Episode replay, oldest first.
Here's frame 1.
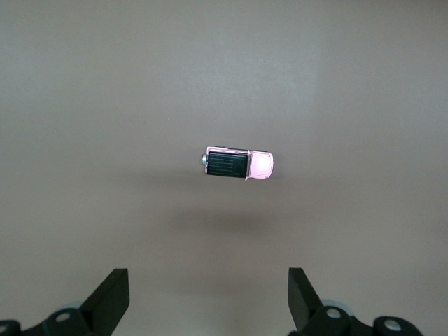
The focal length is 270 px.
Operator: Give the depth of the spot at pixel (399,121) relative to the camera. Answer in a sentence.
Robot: The spot at pixel (399,121) appears at a camera distance of 51.1 centimeters.
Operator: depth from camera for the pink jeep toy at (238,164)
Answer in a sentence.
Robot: The camera's distance to the pink jeep toy at (238,164) comes out to 48.1 centimeters.
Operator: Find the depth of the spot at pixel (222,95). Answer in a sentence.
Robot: Measured from the camera, the spot at pixel (222,95) is 50.8 centimeters away.
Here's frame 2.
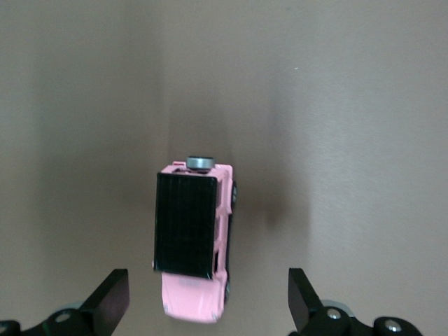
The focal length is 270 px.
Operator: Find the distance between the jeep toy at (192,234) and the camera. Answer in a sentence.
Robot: Relative to the camera, the jeep toy at (192,234) sits at a depth of 18.2 centimeters.
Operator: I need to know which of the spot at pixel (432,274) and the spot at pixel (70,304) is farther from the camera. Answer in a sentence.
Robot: Looking at the spot at pixel (432,274) and the spot at pixel (70,304), the one further back is the spot at pixel (70,304).
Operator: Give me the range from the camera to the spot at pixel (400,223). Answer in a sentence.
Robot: The image puts the spot at pixel (400,223) at a depth of 20.6 centimeters.
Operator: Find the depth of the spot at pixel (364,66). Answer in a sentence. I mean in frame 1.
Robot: The distance between the lens and the spot at pixel (364,66) is 49.5 centimeters.
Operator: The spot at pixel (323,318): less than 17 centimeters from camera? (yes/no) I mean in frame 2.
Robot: yes
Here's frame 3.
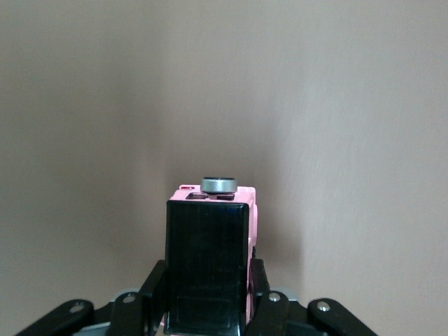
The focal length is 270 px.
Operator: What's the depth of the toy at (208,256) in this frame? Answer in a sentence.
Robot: The z-distance from the camera to the toy at (208,256) is 13.8 centimeters.
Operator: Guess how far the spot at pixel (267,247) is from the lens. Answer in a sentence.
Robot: The camera depth at the spot at pixel (267,247) is 18.3 centimeters.
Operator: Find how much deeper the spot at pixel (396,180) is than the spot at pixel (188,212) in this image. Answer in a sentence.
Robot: Along the optical axis, the spot at pixel (396,180) is offset behind the spot at pixel (188,212) by 3.6 centimeters.
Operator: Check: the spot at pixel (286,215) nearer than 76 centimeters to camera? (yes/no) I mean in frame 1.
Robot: yes
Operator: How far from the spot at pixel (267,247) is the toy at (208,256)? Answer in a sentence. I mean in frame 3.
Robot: As the crow flies, the toy at (208,256) to the spot at pixel (267,247) is 5.9 centimeters.
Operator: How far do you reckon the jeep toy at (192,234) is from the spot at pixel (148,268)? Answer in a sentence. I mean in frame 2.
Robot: distance from the jeep toy at (192,234) to the spot at pixel (148,268) is roughly 9.1 centimeters
